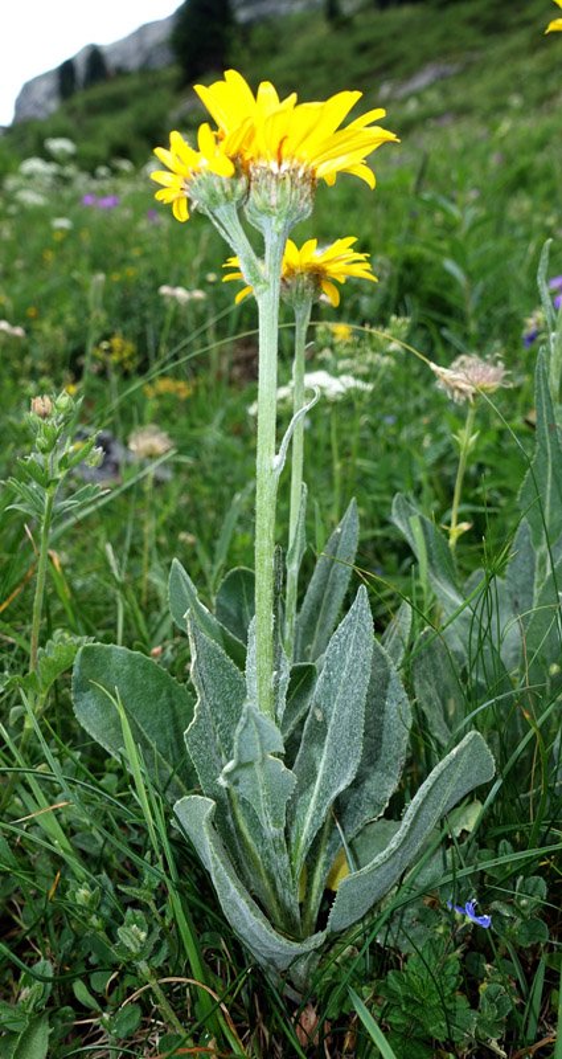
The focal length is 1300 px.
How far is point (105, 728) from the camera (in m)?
0.45
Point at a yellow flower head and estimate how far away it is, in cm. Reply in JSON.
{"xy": [294, 129], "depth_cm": 37.3}
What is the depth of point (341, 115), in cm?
37.4
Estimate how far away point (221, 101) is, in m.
0.37
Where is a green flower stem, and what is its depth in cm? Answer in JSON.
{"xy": [267, 467], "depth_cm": 38.3}
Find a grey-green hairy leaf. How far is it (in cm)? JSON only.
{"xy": [332, 727], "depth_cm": 41.2}
